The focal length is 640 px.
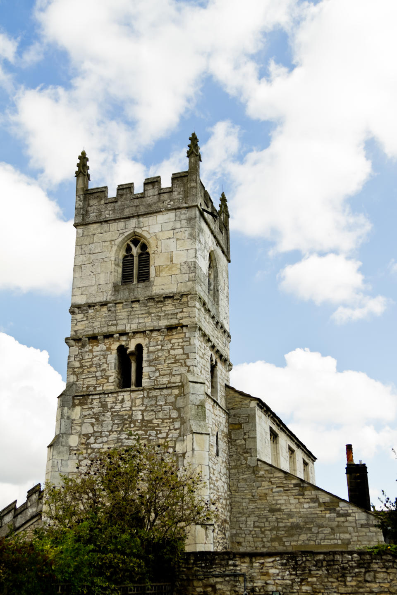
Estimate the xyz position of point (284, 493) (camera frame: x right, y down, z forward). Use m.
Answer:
(2.87, 6.55, 21.36)

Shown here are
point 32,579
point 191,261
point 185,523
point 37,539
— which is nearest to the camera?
point 32,579

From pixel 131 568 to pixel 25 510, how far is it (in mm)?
10711

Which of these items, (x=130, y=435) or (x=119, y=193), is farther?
(x=119, y=193)

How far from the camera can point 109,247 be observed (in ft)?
76.8

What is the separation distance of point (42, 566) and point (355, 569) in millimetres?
7000

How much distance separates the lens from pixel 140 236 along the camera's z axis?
2334 cm

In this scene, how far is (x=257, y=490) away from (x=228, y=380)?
4.41m

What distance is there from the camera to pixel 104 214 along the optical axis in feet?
78.9

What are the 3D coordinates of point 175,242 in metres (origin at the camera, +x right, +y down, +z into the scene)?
(-0.83, -1.94, 22.69)

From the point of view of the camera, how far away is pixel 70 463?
20406mm

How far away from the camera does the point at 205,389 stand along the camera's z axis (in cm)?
2059

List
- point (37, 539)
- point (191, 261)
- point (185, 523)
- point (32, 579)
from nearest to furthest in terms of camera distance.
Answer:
point (32, 579) < point (37, 539) < point (185, 523) < point (191, 261)

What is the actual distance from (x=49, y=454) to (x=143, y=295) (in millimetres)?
6067

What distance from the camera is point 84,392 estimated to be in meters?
21.2

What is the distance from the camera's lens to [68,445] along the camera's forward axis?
2061 cm

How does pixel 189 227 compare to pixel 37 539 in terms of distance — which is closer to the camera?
pixel 37 539

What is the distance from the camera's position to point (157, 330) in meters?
21.4

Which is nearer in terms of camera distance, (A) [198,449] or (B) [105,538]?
(B) [105,538]

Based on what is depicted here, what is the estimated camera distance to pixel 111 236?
23609 mm

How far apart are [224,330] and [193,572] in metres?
10.7

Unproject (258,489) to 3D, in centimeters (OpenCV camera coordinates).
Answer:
(204, 650, 2170)

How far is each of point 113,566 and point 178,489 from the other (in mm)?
3148
